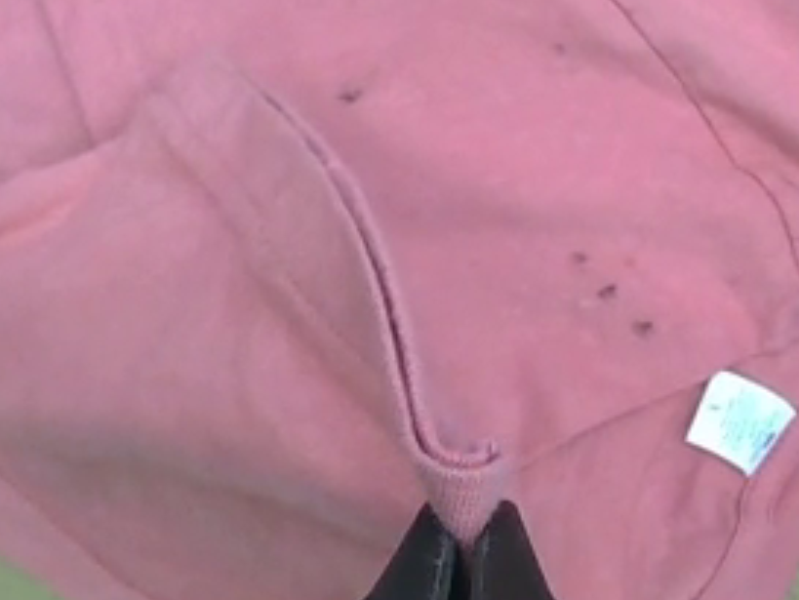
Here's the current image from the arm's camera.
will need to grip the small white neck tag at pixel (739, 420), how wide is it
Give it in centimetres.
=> 2.7 cm
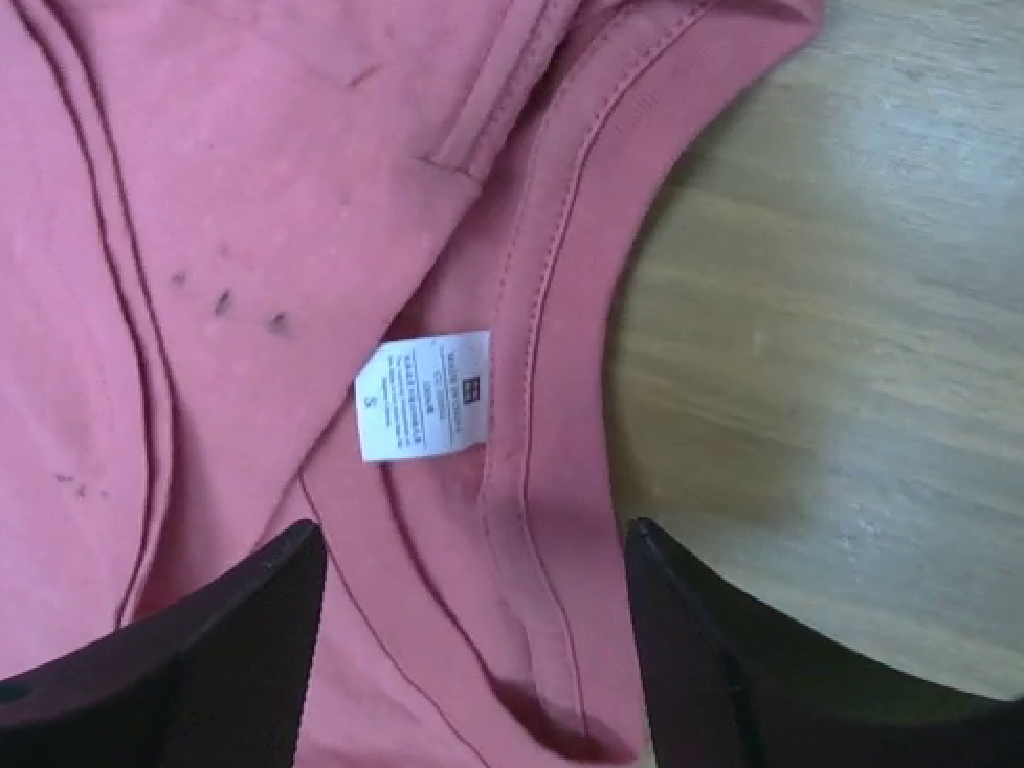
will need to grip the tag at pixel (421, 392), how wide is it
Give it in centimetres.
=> 3.0 cm
